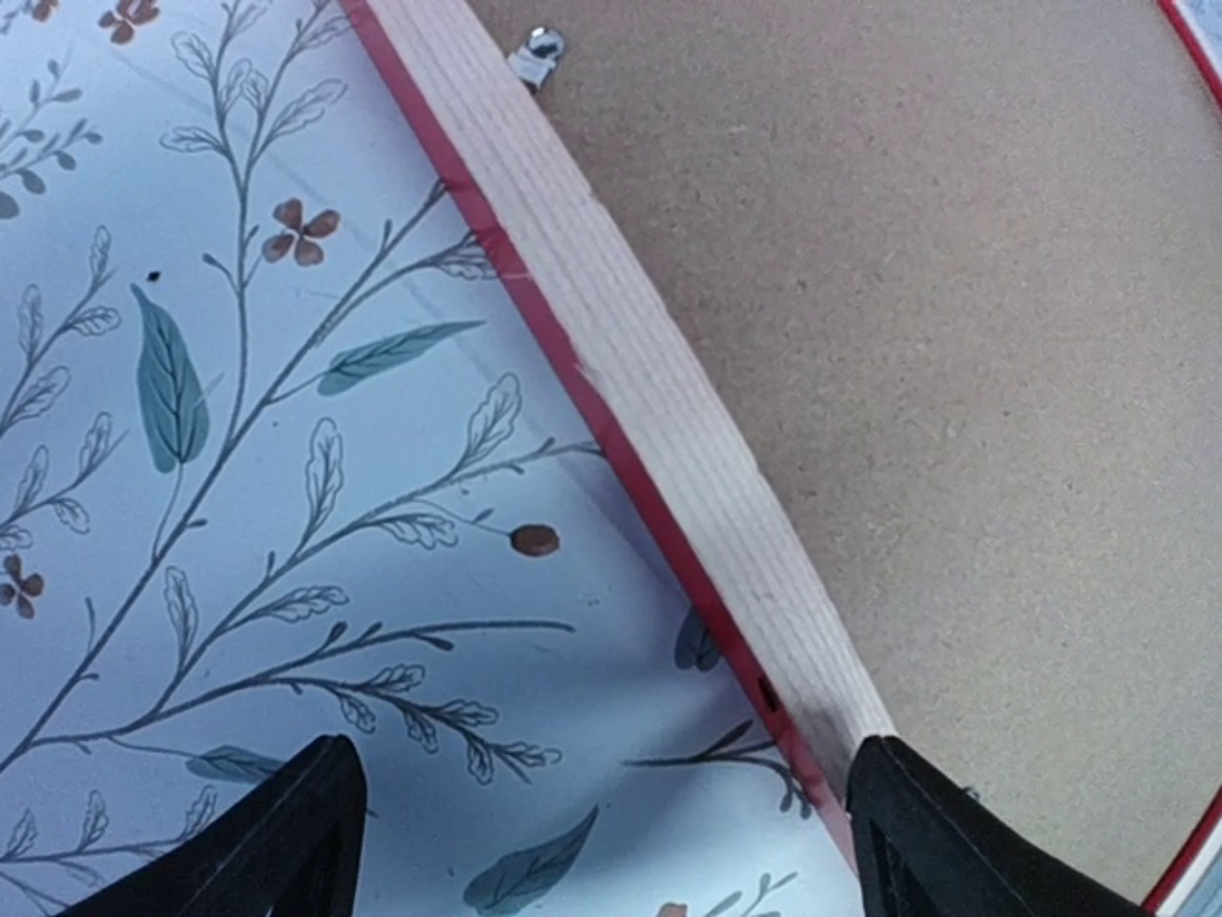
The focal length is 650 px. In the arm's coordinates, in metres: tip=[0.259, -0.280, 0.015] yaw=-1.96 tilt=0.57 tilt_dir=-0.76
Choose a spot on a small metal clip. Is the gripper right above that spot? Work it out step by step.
Small metal clip: at (541, 52)
Spot straight below the gripper: (589, 748)
Gap right in the image ~ -0.011 m
Gap up in the image ~ 0.127 m
Image right, in the arm's axes = (cos(yaw), sin(yaw)) = (cos(-1.96), sin(-1.96)) = (-0.379, -0.925)
Image up, in the arm's axes = (-sin(yaw), cos(yaw)) = (0.925, -0.379)
Move = gap right * image right + gap up * image up = -0.011 * (-0.379, -0.925) + 0.127 * (0.925, -0.379) = (0.122, -0.038) m
Goal = tip + move = (0.259, -0.280) + (0.122, -0.038) = (0.381, -0.318) m
Length of the move = sqrt(0.122**2 + (-0.038)**2) = 0.128 m
Lined up (within 0.02 m)? 0.128 >= 0.02, so no
